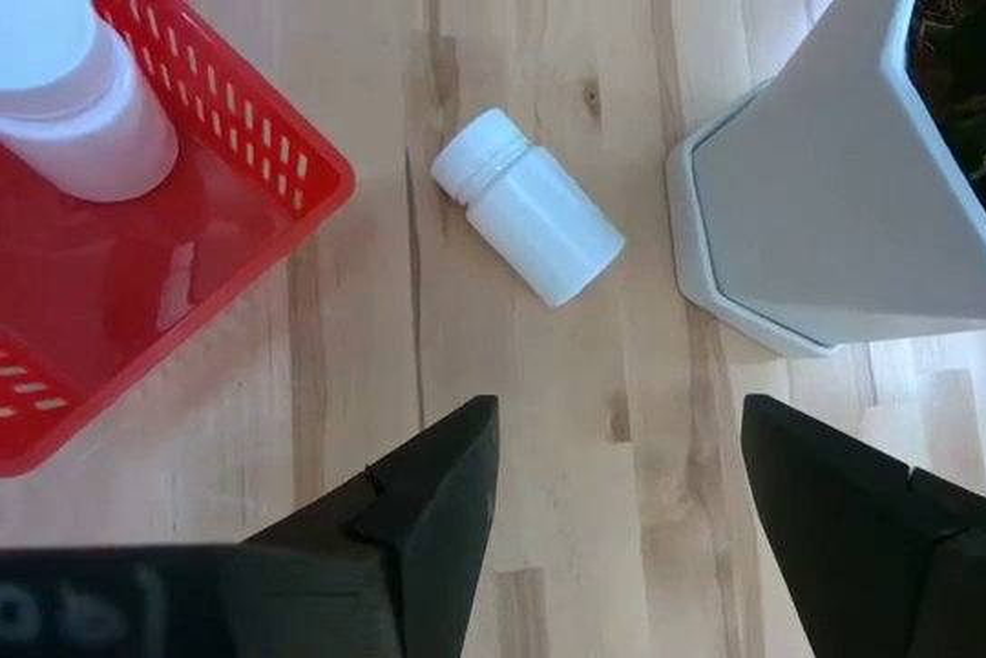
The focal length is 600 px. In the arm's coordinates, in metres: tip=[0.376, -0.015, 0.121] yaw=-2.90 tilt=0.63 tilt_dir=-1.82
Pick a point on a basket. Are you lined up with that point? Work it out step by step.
Basket: at (108, 300)
Spot straight below the gripper: (496, 432)
Offset right in the image ≈ -0.130 m
Offset up in the image ≈ 0.041 m
Image right, in the arm's axes = (cos(yaw), sin(yaw)) = (cos(-2.90), sin(-2.90)) = (-0.971, -0.239)
Image up, in the arm's axes = (-sin(yaw), cos(yaw)) = (0.239, -0.971)
Move = offset right × image right + offset up × image up = -0.130 × (-0.971, -0.239) + 0.041 × (0.239, -0.971) = (0.136, -0.009) m
New position = tip + move = (0.376, -0.015) + (0.136, -0.009) = (0.512, -0.024) m
Length of the move = √(0.136² + (-0.009)²) = 0.136 m
Lined up (within 0.02 m)? 0.136 ≥ 0.02, so no
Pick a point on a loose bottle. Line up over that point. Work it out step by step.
Loose bottle: at (528, 207)
Spot straight below the gripper: (496, 432)
Offset right in the image ≈ 0.002 m
Offset up in the image ≈ 0.079 m
Image right, in the arm's axes = (cos(yaw), sin(yaw)) = (cos(-2.90), sin(-2.90)) = (-0.971, -0.239)
Image up, in the arm's axes = (-sin(yaw), cos(yaw)) = (0.239, -0.971)
Move = offset right × image right + offset up × image up = 0.002 × (-0.971, -0.239) + 0.079 × (0.239, -0.971) = (0.017, -0.077) m
New position = tip + move = (0.376, -0.015) + (0.017, -0.077) = (0.393, -0.092) m
Length of the move = √(0.017² + (-0.077)²) = 0.079 m
Lined up before moving (within 0.02 m)? 0.079 ≥ 0.02, so no
